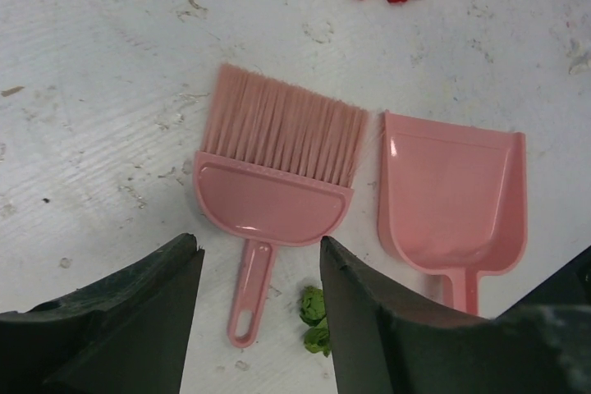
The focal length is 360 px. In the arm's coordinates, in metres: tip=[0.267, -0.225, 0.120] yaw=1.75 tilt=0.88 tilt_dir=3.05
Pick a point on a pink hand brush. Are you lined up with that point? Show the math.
Pink hand brush: pixel (275, 159)
Where the gripper would land, going straight down: (218, 219)
Offset right in the image ~ 0.042 m
Offset up in the image ~ 0.042 m
Image right, in the arm's axes = (cos(yaw), sin(yaw)) = (cos(1.75), sin(1.75)) = (-0.178, 0.984)
Image up, in the arm's axes = (-sin(yaw), cos(yaw)) = (-0.984, -0.178)
Move = offset right * image right + offset up * image up = 0.042 * (-0.178, 0.984) + 0.042 * (-0.984, -0.178) = (-0.049, 0.034) m
Target = tip + move = (0.267, -0.225) + (-0.049, 0.034) = (0.218, -0.191) m
Distance to move = sqrt((-0.049)**2 + 0.034**2) = 0.060 m
Lined up (within 0.02 m)? 0.060 >= 0.02, so no
